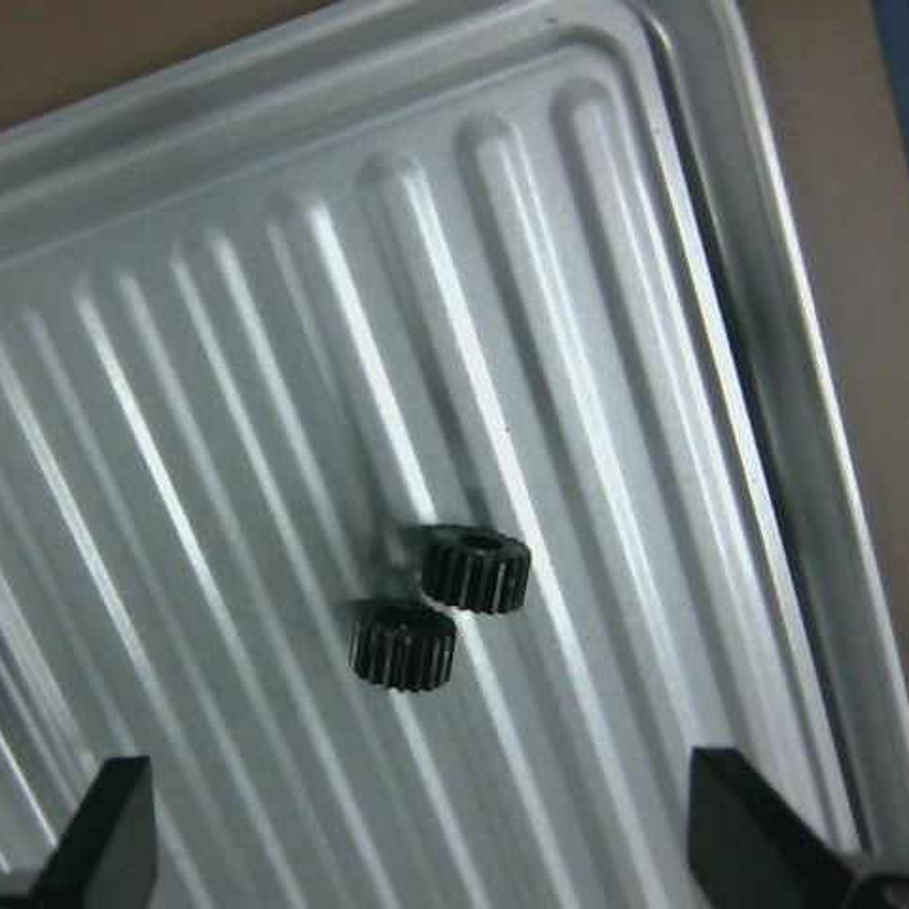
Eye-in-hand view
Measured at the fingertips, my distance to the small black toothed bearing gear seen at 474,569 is 1.6 inches.
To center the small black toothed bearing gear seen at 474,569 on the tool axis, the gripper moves 0.5 inches right and 1.3 inches up.
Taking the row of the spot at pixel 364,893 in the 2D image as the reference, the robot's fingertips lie above it.
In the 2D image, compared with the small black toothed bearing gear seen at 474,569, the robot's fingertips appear lower.
